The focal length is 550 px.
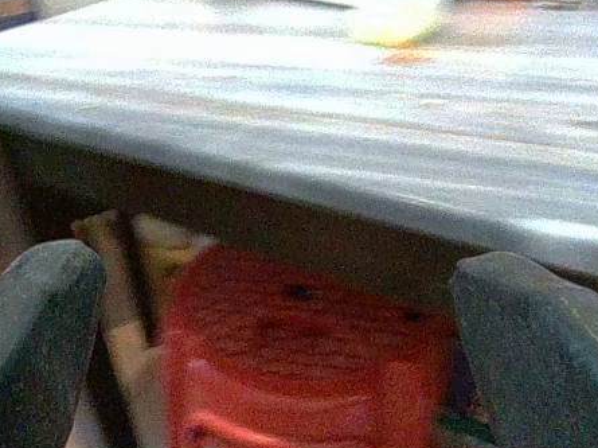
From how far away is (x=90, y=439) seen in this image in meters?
0.729

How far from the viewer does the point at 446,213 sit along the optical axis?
0.238 m

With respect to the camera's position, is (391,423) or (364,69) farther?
(391,423)

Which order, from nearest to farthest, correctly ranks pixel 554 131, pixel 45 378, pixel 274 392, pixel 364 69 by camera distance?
1. pixel 45 378
2. pixel 554 131
3. pixel 364 69
4. pixel 274 392

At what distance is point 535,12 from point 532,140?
297 mm

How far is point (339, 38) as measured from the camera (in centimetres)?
46.6

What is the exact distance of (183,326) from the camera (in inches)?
21.24

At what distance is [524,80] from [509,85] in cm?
1.7

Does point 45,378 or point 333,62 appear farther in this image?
point 333,62

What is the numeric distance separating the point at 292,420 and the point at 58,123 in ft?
1.025

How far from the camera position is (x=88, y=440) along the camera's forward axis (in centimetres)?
73.4

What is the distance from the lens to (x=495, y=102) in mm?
335

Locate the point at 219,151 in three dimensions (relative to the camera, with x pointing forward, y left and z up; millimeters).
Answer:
(285, 42, 38)

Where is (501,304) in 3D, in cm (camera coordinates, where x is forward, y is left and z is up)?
(8.7, -3.1, -1.3)

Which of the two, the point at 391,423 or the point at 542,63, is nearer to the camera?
the point at 542,63

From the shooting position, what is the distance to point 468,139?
0.293 meters

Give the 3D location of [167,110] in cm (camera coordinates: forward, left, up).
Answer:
(33.3, 8.1, 6.9)

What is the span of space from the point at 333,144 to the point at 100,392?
550 millimetres

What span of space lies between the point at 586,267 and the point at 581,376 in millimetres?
171

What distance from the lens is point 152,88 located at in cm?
37.0

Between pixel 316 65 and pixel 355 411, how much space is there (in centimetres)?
29.5

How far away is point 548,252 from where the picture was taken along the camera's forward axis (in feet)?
0.740

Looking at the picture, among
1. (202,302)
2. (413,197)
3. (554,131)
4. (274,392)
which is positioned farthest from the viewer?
(202,302)
